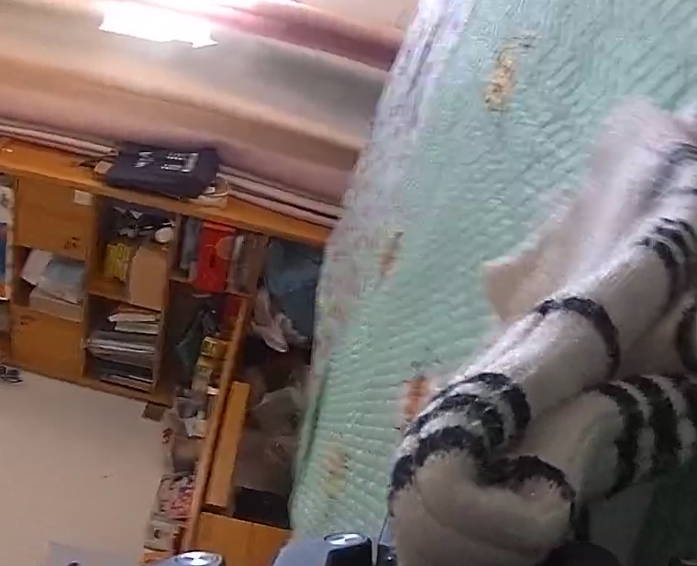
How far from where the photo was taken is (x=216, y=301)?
2758 mm

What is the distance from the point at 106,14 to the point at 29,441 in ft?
5.618

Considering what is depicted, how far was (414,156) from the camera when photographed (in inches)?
41.97

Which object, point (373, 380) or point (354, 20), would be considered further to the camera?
point (354, 20)

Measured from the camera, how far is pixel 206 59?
8.249ft

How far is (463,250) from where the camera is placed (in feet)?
2.095

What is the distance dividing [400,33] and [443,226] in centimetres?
191.9

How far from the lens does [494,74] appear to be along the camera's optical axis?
70.3 centimetres

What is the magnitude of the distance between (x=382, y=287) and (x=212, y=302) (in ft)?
6.047

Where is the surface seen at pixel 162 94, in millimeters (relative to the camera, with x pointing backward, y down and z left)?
(-2523, -731, 728)

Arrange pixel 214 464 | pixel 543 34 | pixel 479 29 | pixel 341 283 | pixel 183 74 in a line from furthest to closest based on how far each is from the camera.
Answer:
1. pixel 183 74
2. pixel 214 464
3. pixel 341 283
4. pixel 479 29
5. pixel 543 34

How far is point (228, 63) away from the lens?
2.517 metres

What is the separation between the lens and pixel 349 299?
1.337 meters

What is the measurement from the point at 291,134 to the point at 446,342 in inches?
81.11

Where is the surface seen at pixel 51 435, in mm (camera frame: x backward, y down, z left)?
(-2638, 601, 1261)

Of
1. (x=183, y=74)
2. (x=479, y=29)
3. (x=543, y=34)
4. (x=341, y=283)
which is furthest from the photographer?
(x=183, y=74)

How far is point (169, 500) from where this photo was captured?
8.195 ft

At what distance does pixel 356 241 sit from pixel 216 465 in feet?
3.201

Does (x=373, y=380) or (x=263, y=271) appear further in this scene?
(x=263, y=271)

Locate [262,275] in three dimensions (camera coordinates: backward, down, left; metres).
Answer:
(-2.692, -0.031, 0.338)

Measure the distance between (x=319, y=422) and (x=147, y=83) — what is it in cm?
176.7

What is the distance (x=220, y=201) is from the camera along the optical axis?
2.587m

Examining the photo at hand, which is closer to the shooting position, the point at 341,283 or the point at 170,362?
the point at 341,283
